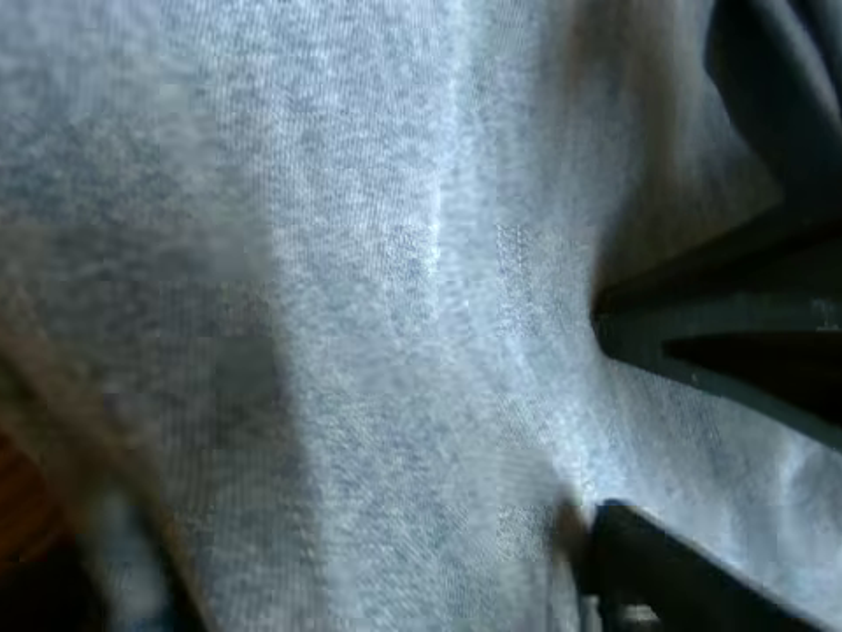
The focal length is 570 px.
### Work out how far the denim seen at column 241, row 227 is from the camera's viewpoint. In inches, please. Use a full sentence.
Relative to the camera, the denim seen at column 241, row 227 sits at a depth of 3.1 inches.

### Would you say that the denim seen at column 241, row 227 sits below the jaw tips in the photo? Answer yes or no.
No.

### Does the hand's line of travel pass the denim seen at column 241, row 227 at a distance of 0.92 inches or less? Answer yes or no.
No

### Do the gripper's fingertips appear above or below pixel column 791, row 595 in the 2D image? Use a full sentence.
In the 2D image, the gripper's fingertips are above pixel column 791, row 595.

